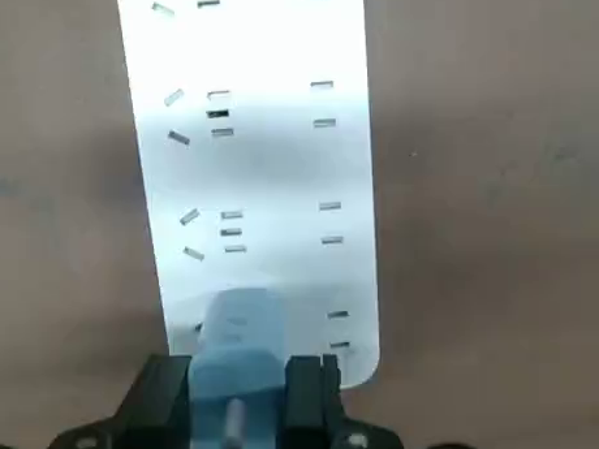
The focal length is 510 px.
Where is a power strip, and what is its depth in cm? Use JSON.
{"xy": [244, 102], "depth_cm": 17.1}
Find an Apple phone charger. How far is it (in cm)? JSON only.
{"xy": [238, 365], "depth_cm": 13.3}
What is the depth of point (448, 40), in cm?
18.9
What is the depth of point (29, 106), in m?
0.191
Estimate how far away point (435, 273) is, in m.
0.210
